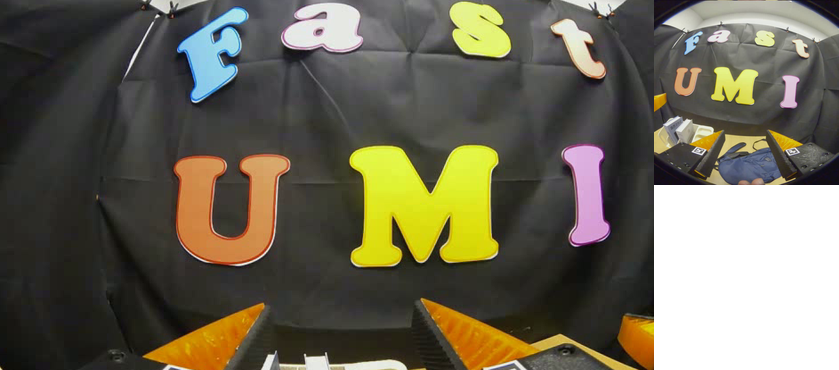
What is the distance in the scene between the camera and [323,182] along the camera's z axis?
2.045 ft

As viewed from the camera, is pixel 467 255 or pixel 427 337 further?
pixel 467 255

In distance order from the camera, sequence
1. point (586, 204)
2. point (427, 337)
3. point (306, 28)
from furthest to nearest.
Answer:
point (306, 28), point (586, 204), point (427, 337)

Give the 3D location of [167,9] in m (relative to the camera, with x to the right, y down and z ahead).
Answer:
(-0.692, -0.830, 0.820)

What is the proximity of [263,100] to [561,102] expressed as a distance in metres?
0.826

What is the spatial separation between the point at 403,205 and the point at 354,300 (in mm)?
264

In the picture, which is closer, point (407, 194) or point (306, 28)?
point (407, 194)

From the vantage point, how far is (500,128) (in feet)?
1.905

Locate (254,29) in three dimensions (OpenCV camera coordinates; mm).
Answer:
(-238, -549, 738)

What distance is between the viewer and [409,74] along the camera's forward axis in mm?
642

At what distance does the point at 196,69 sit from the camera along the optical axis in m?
0.735

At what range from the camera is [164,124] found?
0.708 meters

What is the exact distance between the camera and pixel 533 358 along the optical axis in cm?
5.9

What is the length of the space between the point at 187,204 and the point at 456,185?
0.641 m

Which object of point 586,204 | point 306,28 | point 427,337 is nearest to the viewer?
point 427,337

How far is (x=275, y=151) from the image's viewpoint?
654 mm

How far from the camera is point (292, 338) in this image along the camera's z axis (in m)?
0.574

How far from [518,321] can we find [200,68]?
1.202 m

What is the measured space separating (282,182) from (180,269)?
371 millimetres

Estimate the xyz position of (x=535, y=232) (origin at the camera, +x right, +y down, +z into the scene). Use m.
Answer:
(0.497, 0.131, 0.534)

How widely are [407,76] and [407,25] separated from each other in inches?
8.84

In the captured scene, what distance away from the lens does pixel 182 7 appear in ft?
2.683

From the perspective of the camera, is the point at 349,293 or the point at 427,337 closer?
the point at 427,337
